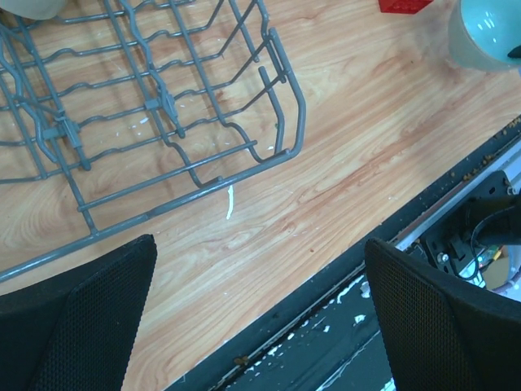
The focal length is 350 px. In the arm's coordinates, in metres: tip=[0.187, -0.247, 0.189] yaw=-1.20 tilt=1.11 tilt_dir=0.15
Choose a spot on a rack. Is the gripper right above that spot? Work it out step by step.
Rack: at (49, 132)
Where the gripper would land: (176, 253)
Error right in the picture ≈ -0.107 m
Error up in the picture ≈ 0.088 m
Picture right, in the arm's axes = (cos(yaw), sin(yaw)) = (cos(-1.20), sin(-1.20)) = (0.362, -0.932)
Picture up, in the arm's axes = (-sin(yaw), cos(yaw)) = (0.932, 0.362)
Move = error right × picture right + error up × picture up = -0.107 × (0.362, -0.932) + 0.088 × (0.932, 0.362) = (0.043, 0.132) m
New position = tip + move = (0.187, -0.247) + (0.043, 0.132) = (0.230, -0.115) m
Length of the move = √(0.043² + 0.132²) = 0.139 m
Lined up (within 0.02 m)? 0.139 ≥ 0.02, so no
